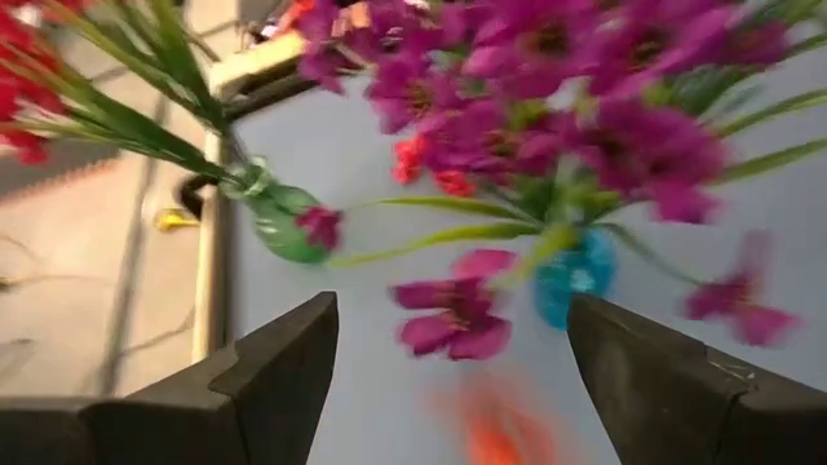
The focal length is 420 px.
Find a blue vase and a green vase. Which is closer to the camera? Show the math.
Blue vase: at (578, 271), depth ≈ 31.9 cm
Green vase: at (277, 202), depth ≈ 41.1 cm
Compare the depths: 31.9 < 41.1
Answer: blue vase
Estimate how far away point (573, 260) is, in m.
0.316
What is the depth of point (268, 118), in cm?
63.6
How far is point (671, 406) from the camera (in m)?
0.070
